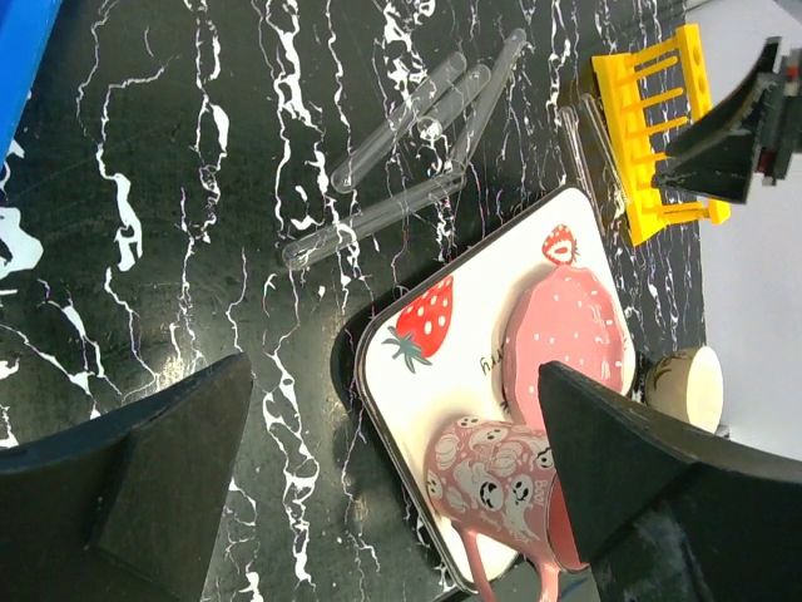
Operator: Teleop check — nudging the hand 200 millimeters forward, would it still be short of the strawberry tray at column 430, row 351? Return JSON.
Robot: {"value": false}
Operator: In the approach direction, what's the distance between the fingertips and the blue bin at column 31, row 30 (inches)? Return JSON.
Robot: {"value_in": 4.0}
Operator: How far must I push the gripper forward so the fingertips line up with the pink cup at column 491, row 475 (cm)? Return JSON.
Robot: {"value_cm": 4.7}
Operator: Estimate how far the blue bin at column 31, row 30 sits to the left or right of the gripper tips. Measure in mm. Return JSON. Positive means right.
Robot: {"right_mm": -130}
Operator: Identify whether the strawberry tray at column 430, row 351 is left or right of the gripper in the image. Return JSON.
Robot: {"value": "right"}
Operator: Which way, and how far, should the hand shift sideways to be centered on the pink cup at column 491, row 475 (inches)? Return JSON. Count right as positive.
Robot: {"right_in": 2.5}
